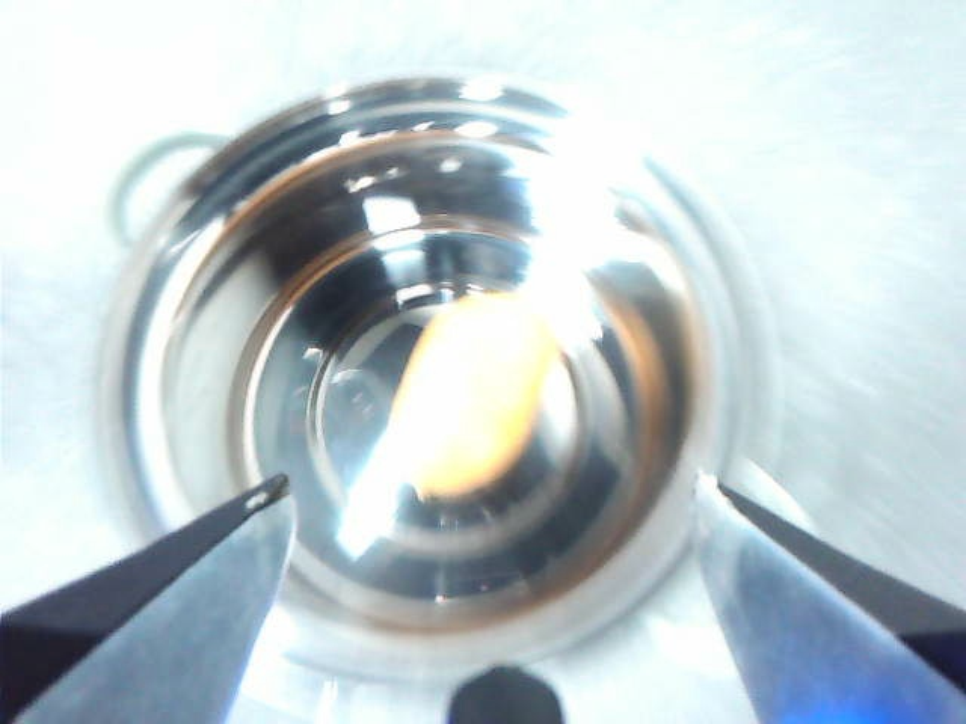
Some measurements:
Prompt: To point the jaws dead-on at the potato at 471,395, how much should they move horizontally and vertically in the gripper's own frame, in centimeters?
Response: left 0.9 and down 3.7

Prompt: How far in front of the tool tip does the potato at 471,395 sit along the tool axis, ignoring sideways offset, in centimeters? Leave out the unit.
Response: 12.7

